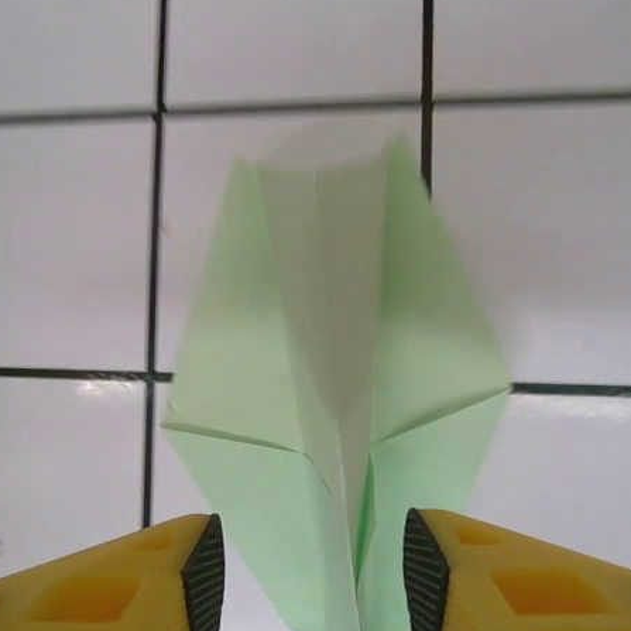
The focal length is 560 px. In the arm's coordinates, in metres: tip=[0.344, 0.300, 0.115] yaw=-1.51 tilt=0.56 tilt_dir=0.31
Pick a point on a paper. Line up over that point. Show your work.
Paper: at (340, 386)
Where the gripper would land: (356, 454)
Error right in the picture: about -0.005 m
Error up in the picture: about 0.024 m
Picture right, in the arm's axes = (cos(yaw), sin(yaw)) = (cos(-1.51), sin(-1.51)) = (0.061, -0.998)
Picture up, in the arm's axes = (-sin(yaw), cos(yaw)) = (0.998, 0.061)
Move = error right * picture right + error up * picture up = -0.005 * (0.061, -0.998) + 0.024 * (0.998, 0.061) = (0.024, 0.006) m
Goal = tip + move = (0.344, 0.300) + (0.024, 0.006) = (0.368, 0.306) m
Distance to move = sqrt(0.024^2 + 0.006^2) = 0.025 m
Lined up before moving (within 0.02 m)? 0.025 >= 0.02, so no
